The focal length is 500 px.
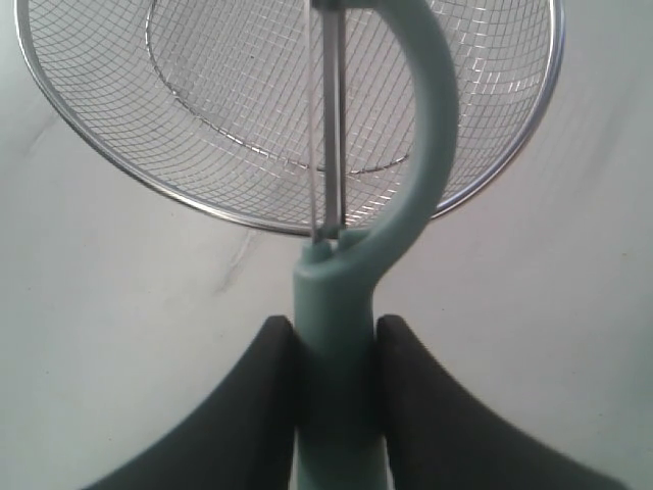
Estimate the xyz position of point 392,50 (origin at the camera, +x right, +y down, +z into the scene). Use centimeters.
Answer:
(3.8, -9.9, 29.1)

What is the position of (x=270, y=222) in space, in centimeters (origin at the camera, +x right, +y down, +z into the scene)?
(-2.6, -0.1, 23.5)

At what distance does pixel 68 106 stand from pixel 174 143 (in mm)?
68

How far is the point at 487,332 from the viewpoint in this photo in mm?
263

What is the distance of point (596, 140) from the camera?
261 millimetres

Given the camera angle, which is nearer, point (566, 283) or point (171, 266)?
point (566, 283)

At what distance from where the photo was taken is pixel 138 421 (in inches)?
12.51

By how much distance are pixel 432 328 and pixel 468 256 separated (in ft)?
0.141

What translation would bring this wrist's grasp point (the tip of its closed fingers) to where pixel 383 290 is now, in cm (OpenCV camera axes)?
(3.3, 0.6, 16.0)

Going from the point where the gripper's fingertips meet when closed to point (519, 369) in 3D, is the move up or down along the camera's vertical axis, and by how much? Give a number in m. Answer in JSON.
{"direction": "down", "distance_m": 0.042}

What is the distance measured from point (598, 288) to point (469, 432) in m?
0.218

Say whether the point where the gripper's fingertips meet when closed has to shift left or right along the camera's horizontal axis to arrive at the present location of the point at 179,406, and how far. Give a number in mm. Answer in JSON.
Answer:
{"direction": "left", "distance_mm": 89}

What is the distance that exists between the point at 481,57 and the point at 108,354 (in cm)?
29.1

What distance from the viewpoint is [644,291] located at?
248mm

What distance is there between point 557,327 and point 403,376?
7.84 inches

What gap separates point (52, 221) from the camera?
35.1cm

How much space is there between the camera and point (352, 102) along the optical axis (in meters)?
0.298

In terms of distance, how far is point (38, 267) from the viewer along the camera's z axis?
350 mm

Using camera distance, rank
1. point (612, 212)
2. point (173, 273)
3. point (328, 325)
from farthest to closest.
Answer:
point (173, 273), point (612, 212), point (328, 325)

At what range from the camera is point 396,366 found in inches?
3.60

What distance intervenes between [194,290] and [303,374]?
0.243 metres

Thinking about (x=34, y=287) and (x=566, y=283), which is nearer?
(x=566, y=283)

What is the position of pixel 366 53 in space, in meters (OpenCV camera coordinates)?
(0.024, -0.099, 0.294)

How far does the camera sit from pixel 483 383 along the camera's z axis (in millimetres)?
261

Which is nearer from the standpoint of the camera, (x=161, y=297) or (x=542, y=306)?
(x=542, y=306)

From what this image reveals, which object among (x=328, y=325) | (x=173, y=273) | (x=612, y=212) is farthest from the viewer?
(x=173, y=273)

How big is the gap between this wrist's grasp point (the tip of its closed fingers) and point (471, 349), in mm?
166
